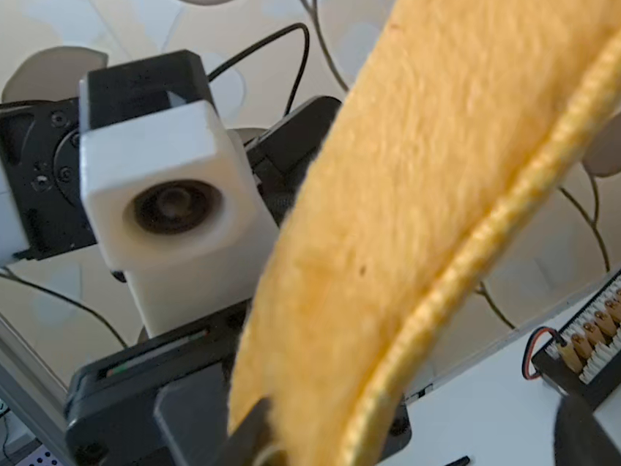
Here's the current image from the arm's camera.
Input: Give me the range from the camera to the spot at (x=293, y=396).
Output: 0.087 metres.
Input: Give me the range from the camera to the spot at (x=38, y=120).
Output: 0.251 metres.
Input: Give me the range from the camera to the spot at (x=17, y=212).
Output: 0.262 metres.
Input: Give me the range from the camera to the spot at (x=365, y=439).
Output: 0.074 metres.
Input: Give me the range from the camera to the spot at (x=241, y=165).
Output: 0.139 metres.
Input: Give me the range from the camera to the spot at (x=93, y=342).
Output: 0.661 metres.
